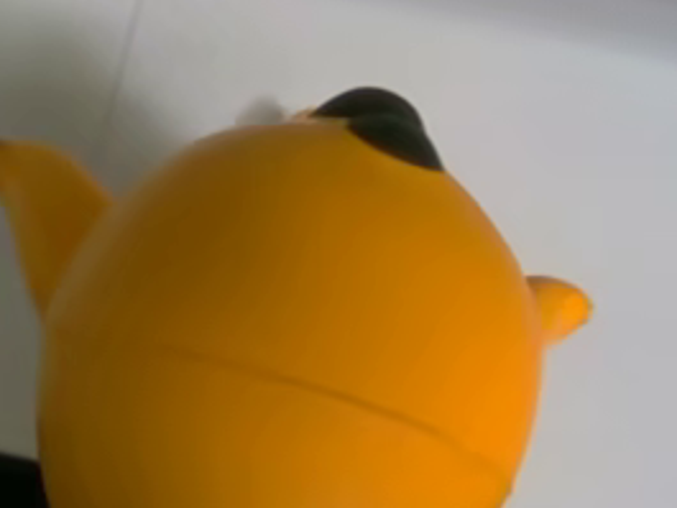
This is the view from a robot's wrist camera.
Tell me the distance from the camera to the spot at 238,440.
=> 2.5 in.
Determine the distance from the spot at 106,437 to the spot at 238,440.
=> 0.5 in.
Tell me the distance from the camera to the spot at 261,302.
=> 2.7 in.
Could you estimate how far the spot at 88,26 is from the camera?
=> 8.2 in.
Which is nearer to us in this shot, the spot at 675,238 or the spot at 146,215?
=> The spot at 146,215.
